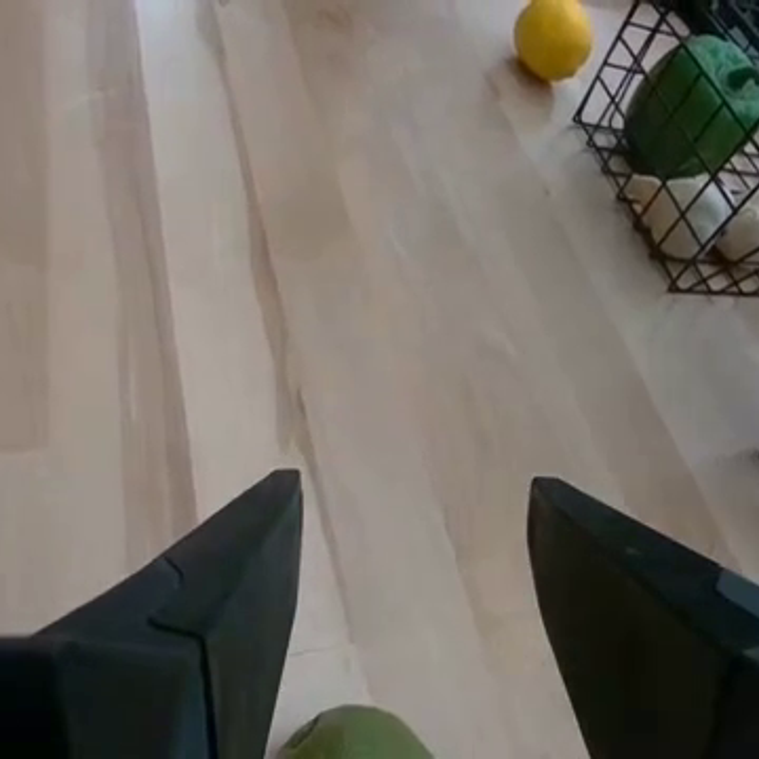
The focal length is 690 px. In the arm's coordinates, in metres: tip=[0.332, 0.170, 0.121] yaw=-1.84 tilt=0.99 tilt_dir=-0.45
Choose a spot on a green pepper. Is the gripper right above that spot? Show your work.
Green pepper: at (692, 104)
Where the gripper would land: (281, 680)
Gap right in the image ≈ 0.230 m
Gap up in the image ≈ 0.342 m
Image right, in the arm's axes = (cos(yaw), sin(yaw)) = (cos(-1.84), sin(-1.84)) = (-0.266, -0.964)
Image up, in the arm's axes = (-sin(yaw), cos(yaw)) = (0.964, -0.266)
Move = gap right · image right + gap up · image up = 0.230 · (-0.266, -0.964) + 0.342 · (0.964, -0.266) = (0.269, -0.313) m
New position = tip + move = (0.332, 0.170) + (0.269, -0.313) = (0.601, -0.143) m
Distance to move = √(0.269² + (-0.313)²) = 0.413 m
Lined up (within 0.02 m)? 0.413 ≥ 0.02, so no
